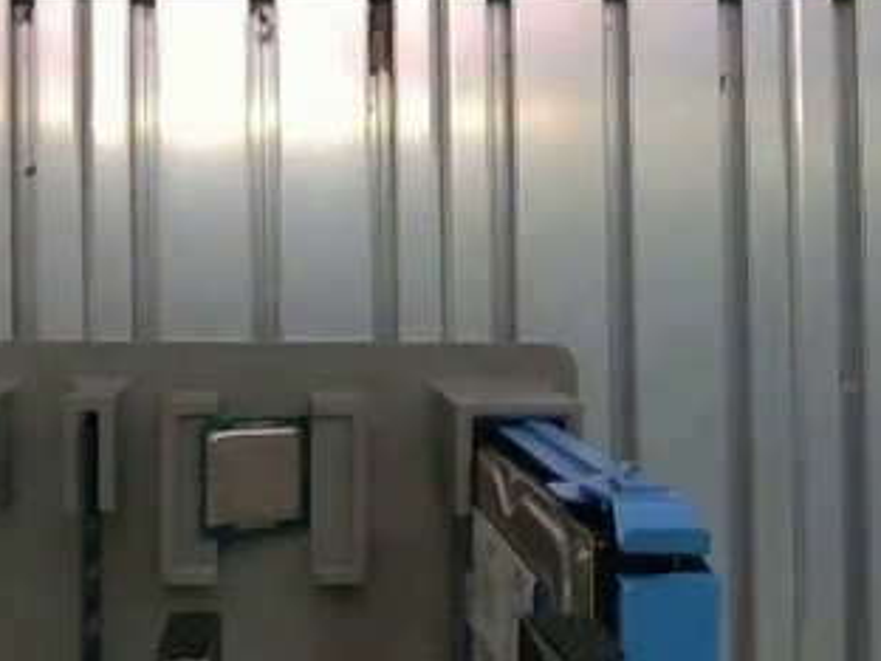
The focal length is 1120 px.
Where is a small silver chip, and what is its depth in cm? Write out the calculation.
Location: (252, 478)
Endpoints: (254, 422), (254, 529)
Span in the image = 529 − 422 = 107 px
Physical span ≈ 3.4 cm
Distance from the camera = focal length × physical span ÷ span in the image = 1120 × 3.4 ÷ 107 = 35.6 cm
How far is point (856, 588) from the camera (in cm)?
37.8
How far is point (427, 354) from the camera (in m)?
0.37
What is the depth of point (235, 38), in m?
0.38
